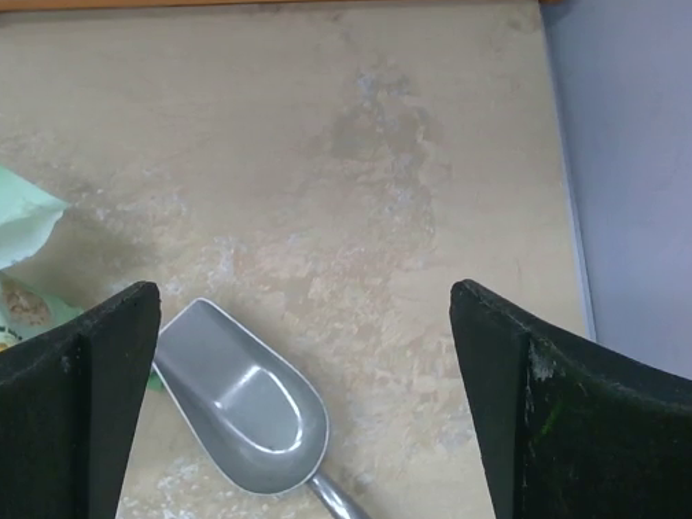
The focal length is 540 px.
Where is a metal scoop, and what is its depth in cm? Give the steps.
Pixel: (258, 418)
Edges: (230, 478), (324, 407)
Apparent span = √((324 - 230)² + (478 - 407)²) = 118 px
Real span ≈ 7.7 cm
Distance from the camera = focal length · real span / apparent span = 540 · 7.7 / 118 = 35.2 cm
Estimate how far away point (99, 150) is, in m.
0.43
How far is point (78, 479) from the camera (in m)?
0.10
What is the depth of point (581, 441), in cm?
7.9
